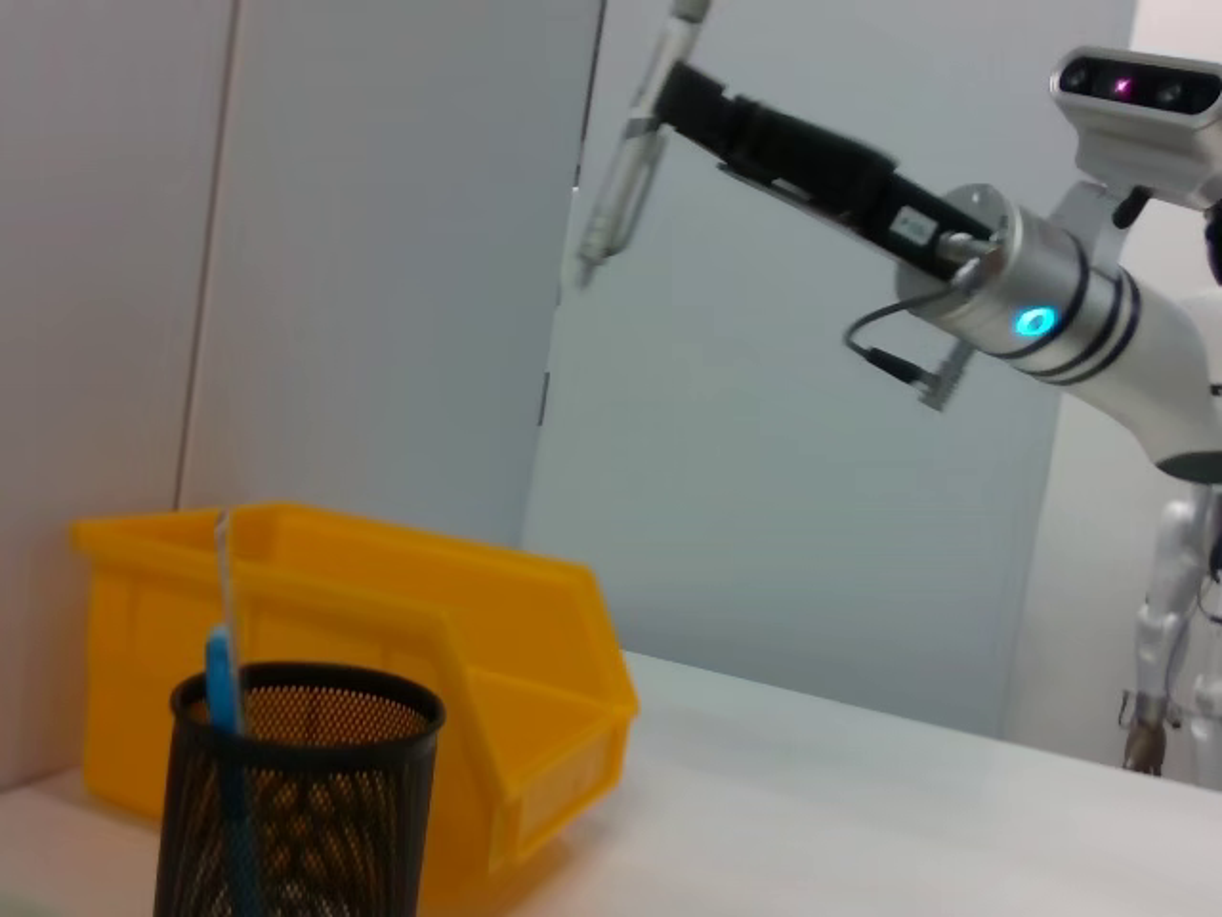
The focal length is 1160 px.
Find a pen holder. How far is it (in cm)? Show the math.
Location: (298, 812)
Edges: (167, 784), (427, 806)
Size in the image = √((427 - 167)² + (806 - 784)²) = 261 px
Real size ≈ 7.5 cm
Distance from the camera = focal length · real size / size in the image = 1160 · 7.5 / 261 = 33.3 cm
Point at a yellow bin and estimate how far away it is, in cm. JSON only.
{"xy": [503, 629], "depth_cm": 56.0}
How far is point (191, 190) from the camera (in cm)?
54.5
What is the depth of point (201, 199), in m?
0.553
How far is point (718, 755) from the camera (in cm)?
67.9
